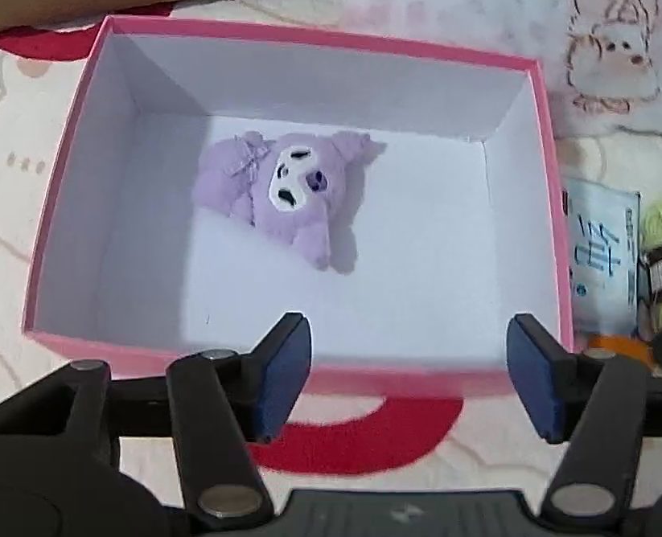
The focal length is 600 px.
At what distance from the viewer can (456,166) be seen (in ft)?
1.48

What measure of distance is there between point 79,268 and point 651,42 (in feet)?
1.47

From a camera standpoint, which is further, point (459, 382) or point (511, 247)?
point (511, 247)

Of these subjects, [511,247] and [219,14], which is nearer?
[511,247]

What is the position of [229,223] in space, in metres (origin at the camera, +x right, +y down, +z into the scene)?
(-0.071, -0.030, 0.418)

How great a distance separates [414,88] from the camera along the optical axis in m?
0.40

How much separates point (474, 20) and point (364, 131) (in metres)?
0.12

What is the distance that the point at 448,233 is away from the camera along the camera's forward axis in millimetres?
431

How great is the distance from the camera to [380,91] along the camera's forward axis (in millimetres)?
402

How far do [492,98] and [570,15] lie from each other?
8.9 cm

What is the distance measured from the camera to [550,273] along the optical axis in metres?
0.33

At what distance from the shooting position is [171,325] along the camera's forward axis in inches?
15.43

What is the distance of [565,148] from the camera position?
18.10 inches

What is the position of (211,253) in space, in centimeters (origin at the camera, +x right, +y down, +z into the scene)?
(-8.2, -0.9, 41.1)

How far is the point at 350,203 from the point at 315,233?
0.186 ft

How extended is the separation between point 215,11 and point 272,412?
440mm

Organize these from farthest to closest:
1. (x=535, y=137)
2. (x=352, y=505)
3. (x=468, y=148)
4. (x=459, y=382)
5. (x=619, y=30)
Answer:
(x=468, y=148), (x=619, y=30), (x=535, y=137), (x=459, y=382), (x=352, y=505)

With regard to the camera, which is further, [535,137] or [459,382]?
[535,137]

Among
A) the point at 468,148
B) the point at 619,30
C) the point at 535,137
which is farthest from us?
the point at 468,148

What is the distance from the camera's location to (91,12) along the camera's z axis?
1.479ft

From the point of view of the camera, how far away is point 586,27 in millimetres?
390

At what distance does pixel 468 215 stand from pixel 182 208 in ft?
0.69

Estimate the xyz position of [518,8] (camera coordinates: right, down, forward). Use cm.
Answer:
(13.1, -18.3, 38.1)
